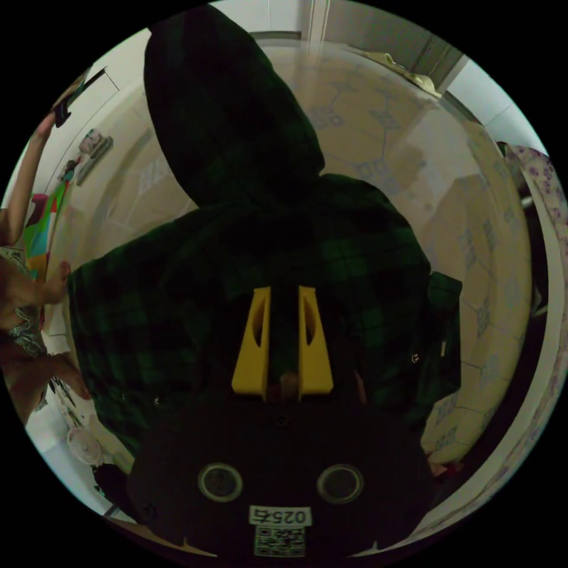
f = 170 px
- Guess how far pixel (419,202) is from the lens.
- 21.6 centimeters
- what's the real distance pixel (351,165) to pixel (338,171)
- 3.2 centimeters
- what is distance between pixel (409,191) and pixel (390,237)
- 13.8 centimeters
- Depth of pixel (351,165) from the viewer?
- 22.1 centimeters
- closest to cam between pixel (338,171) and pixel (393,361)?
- pixel (393,361)
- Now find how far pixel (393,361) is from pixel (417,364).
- 4.5 centimeters
